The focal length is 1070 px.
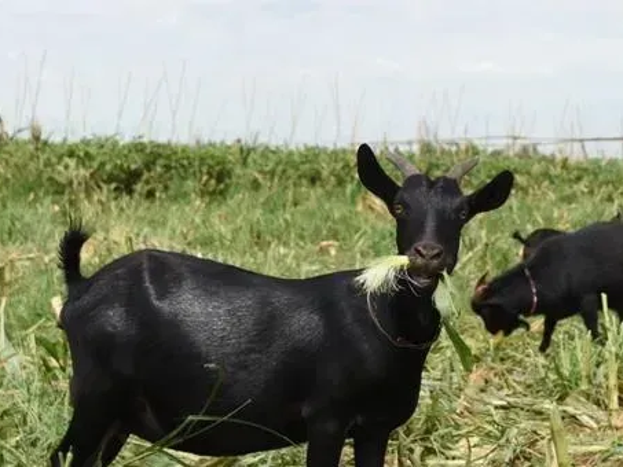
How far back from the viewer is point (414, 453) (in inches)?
172

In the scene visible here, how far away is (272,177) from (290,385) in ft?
43.4

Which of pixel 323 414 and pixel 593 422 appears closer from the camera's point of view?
pixel 323 414

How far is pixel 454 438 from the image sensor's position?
4708 millimetres

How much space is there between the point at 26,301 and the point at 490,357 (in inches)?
116

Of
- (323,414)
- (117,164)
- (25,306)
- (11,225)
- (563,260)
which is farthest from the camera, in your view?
(117,164)

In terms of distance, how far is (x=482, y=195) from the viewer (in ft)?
10.9

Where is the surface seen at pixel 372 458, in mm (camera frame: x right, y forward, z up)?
(192, 3386, -715)

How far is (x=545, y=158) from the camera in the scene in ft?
67.5

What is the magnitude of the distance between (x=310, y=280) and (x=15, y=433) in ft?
5.22

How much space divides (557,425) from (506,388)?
7.05ft

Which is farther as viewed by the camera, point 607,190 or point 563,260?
point 607,190

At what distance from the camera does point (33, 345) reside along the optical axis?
5217 millimetres

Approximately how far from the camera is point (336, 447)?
10.4 ft

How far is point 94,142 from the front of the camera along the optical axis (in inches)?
667

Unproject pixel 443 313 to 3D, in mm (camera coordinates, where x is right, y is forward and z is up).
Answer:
(391, 3153, -238)

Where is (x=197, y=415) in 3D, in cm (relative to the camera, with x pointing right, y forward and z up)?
(-35, 329, -56)

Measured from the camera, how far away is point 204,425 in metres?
3.34

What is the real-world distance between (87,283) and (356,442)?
1.02 meters

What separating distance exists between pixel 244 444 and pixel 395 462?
1.25 meters

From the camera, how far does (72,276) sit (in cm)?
357

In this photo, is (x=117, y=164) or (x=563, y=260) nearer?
(x=563, y=260)

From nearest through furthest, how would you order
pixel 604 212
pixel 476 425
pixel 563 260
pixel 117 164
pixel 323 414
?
pixel 323 414 < pixel 476 425 < pixel 563 260 < pixel 604 212 < pixel 117 164
